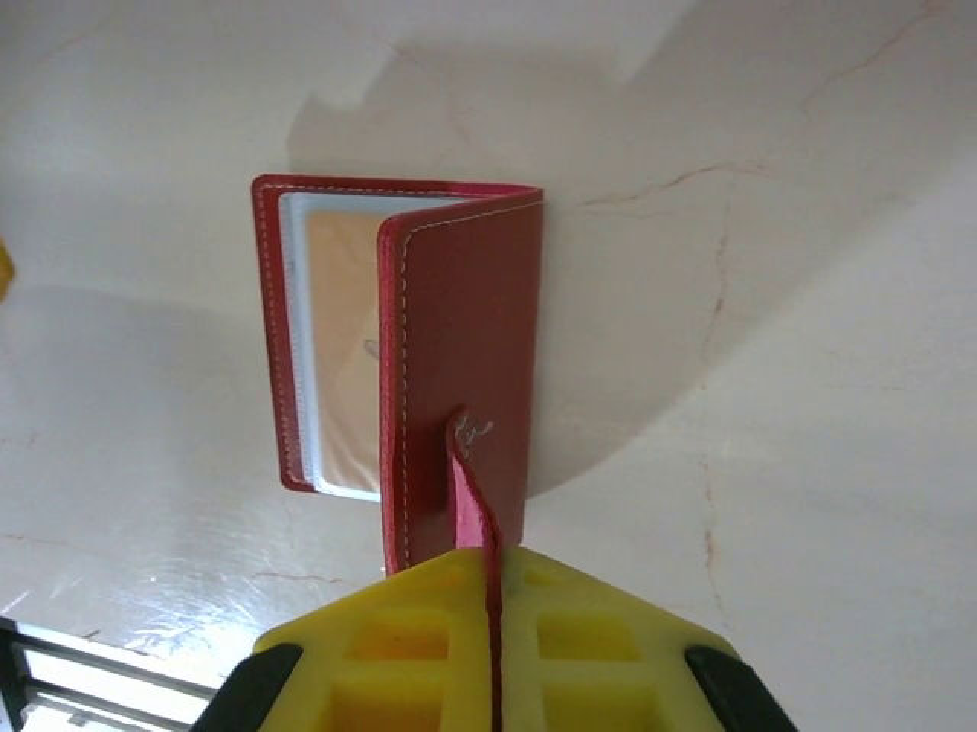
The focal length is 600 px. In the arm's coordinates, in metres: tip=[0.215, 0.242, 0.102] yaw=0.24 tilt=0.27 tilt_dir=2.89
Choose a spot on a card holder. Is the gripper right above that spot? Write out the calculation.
Card holder: pixel (402, 282)
Where the gripper would land: (564, 383)
Error right in the picture ≈ -0.019 m
Error up in the picture ≈ 0.044 m
Picture right, in the arm's axes = (cos(yaw), sin(yaw)) = (cos(0.24), sin(0.24)) = (0.971, 0.238)
Picture up, in the arm's axes = (-sin(yaw), cos(yaw)) = (-0.238, 0.971)
Move = error right · picture right + error up · picture up = -0.019 · (0.971, 0.238) + 0.044 · (-0.238, 0.971) = (-0.029, 0.038) m
New position = tip + move = (0.215, 0.242) + (-0.029, 0.038) = (0.186, 0.280) m
Distance to move = √((-0.029)² + 0.038²) = 0.048 m
Lined up (within 0.02 m)? 0.048 ≥ 0.02, so no
